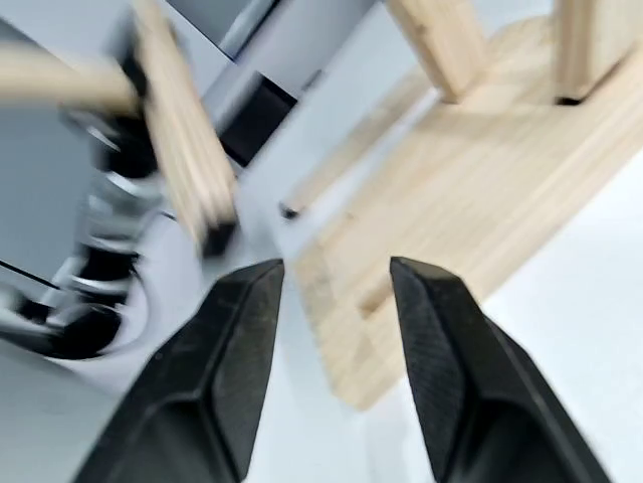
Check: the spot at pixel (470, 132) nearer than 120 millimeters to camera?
Nope
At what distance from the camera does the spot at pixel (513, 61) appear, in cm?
About 20.3 centimeters
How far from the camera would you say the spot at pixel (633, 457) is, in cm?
About 8.7 centimeters
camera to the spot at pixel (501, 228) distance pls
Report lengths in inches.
About 5.7 inches
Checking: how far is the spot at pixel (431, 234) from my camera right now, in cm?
About 17.7 centimeters
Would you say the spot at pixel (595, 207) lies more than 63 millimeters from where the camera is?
Yep
